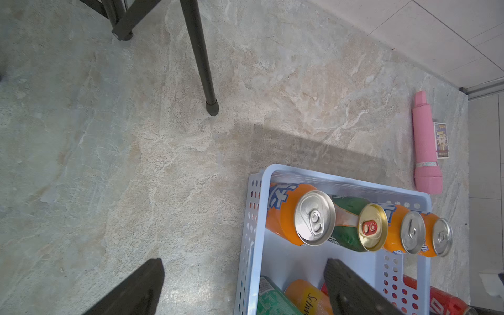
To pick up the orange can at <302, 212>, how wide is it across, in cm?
approximately 7.3 cm
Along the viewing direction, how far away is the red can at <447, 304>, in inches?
approximately 11.7 in
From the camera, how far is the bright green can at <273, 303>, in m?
approximately 0.211 m
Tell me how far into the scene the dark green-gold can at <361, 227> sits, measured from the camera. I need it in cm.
approximately 20.7 cm
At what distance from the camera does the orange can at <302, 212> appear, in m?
approximately 0.180 m
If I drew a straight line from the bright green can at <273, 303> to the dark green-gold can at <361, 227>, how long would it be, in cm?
approximately 13.4 cm
